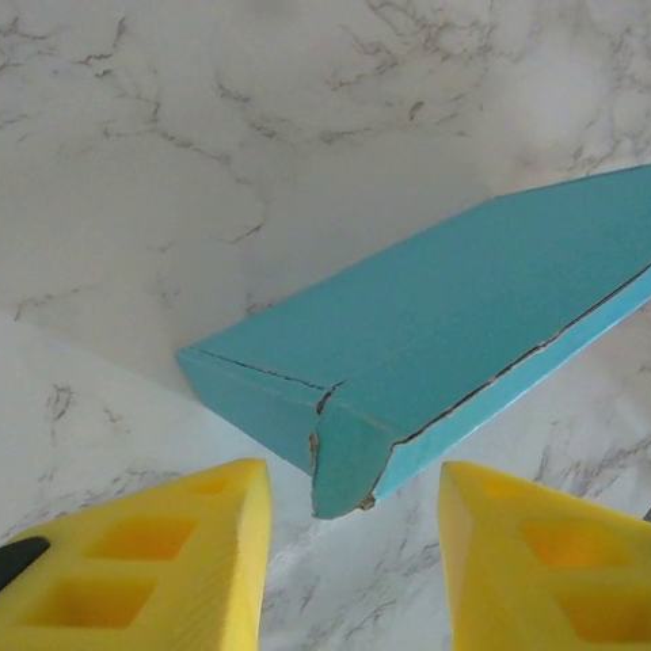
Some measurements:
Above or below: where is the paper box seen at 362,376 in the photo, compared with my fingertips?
In the photo, the paper box seen at 362,376 is above the fingertips.
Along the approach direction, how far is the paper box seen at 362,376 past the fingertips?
1.3 inches ahead.
